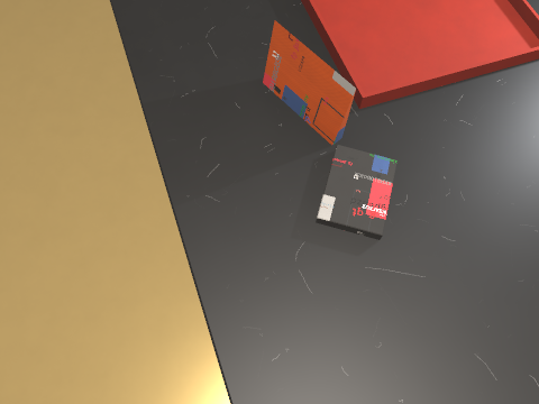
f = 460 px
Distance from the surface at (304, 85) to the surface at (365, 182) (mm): 123
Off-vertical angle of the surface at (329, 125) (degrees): 10
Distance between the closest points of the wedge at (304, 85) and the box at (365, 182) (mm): 7
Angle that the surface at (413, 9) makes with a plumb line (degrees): 90
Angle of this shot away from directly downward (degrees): 26
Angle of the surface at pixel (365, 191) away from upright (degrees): 90
